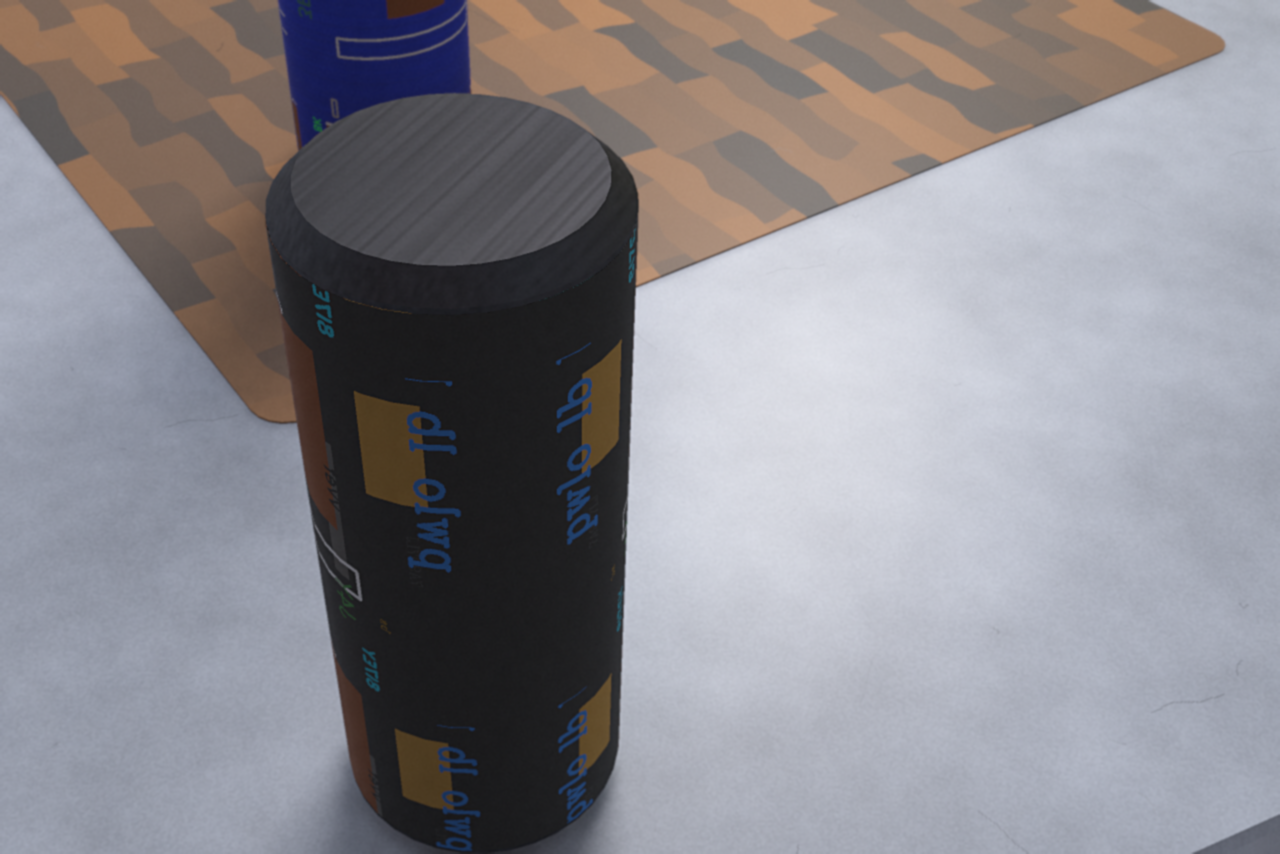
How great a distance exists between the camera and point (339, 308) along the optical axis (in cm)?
20.2

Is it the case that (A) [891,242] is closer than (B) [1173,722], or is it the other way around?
(B) [1173,722]

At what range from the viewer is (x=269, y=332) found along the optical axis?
40.0cm

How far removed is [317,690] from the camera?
0.31 metres

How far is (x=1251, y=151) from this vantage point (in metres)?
0.49

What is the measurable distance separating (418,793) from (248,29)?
338 millimetres

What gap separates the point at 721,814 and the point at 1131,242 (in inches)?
9.33

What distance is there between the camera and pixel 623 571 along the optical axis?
26.3 centimetres

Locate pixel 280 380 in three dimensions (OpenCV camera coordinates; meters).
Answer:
(-0.091, -0.012, 0.386)

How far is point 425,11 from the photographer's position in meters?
0.41

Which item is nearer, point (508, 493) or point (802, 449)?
point (508, 493)

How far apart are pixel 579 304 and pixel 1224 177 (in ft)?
1.10

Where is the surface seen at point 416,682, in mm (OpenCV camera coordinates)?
(-37, 42, 250)

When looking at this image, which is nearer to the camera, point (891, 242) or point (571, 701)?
point (571, 701)

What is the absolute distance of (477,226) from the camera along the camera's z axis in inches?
8.07

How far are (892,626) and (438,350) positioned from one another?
0.532 ft

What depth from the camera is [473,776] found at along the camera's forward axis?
265mm
